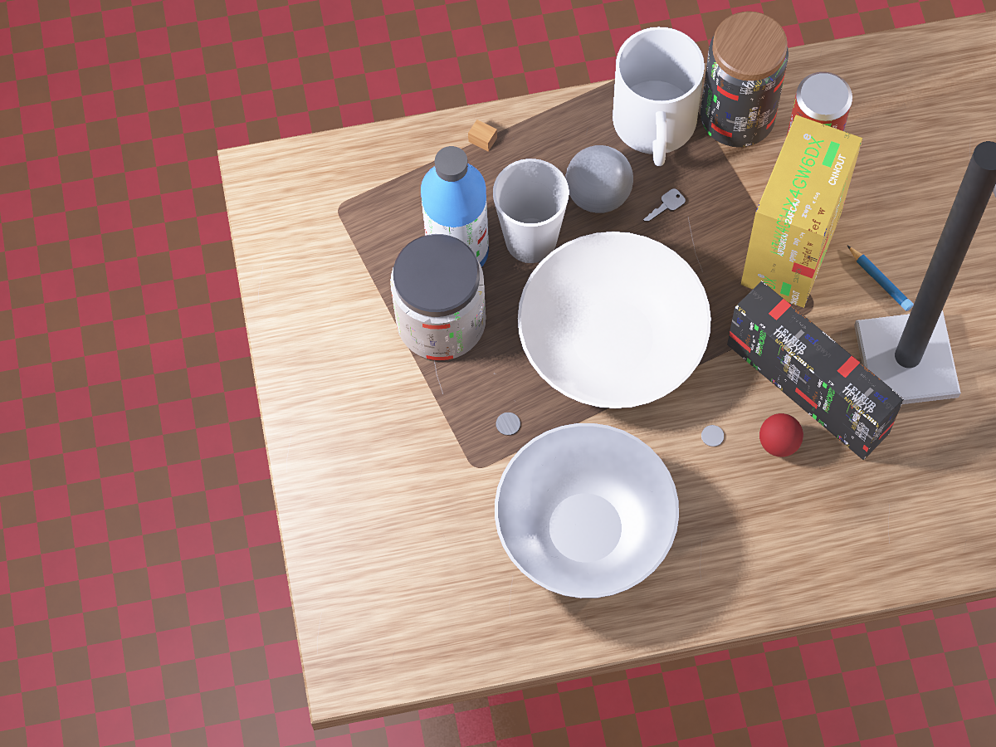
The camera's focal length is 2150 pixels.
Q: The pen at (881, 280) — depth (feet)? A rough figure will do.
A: 7
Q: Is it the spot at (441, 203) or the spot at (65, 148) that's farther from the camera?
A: spot at (65, 148)
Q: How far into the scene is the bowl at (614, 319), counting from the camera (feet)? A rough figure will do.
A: 7
